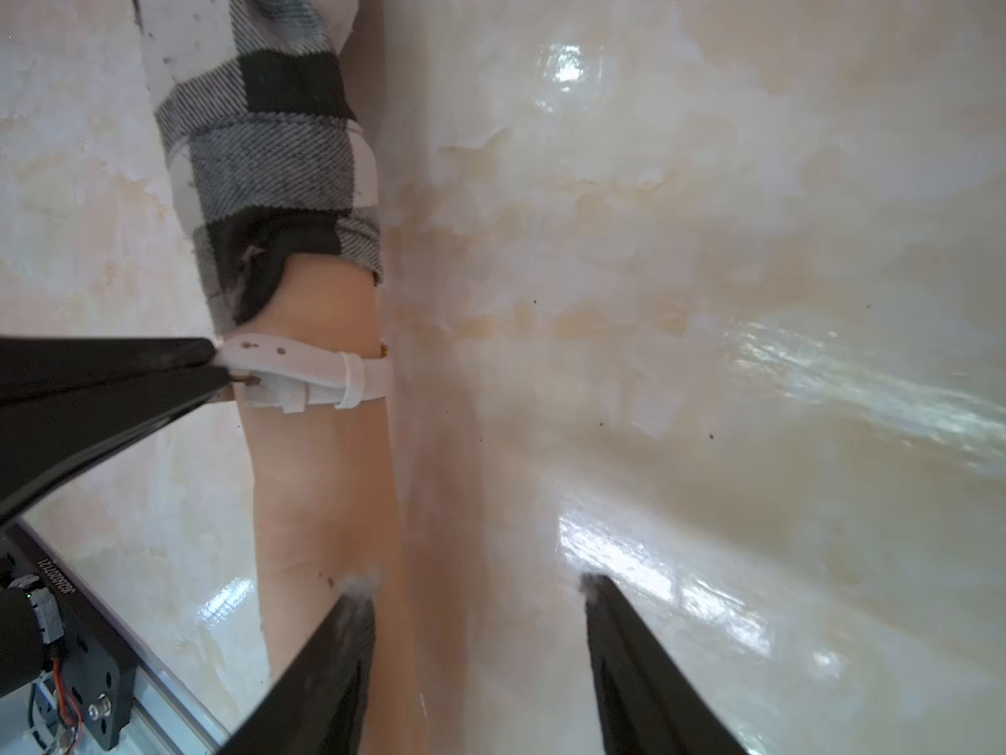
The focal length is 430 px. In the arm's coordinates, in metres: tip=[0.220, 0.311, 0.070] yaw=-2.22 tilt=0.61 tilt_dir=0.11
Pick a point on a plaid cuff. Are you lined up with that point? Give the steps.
Plaid cuff: at (271, 162)
Going straight down, the gripper lands at: (547, 519)
Offset right in the picture ≈ -0.060 m
Offset up in the picture ≈ 0.101 m
Picture right, in the arm's axes = (cos(yaw), sin(yaw)) = (cos(-2.22), sin(-2.22)) = (-0.605, -0.797)
Picture up, in the arm's axes = (-sin(yaw), cos(yaw)) = (0.797, -0.605)
Move = offset right × picture right + offset up × picture up = -0.060 × (-0.605, -0.797) + 0.101 × (0.797, -0.605) = (0.117, -0.013) m
Goal = tip + move = (0.220, 0.311) + (0.117, -0.013) = (0.337, 0.298) m
Length of the move = √(0.117² + (-0.013)²) = 0.118 m
Lined up (within 0.02 m)? 0.118 ≥ 0.02, so no
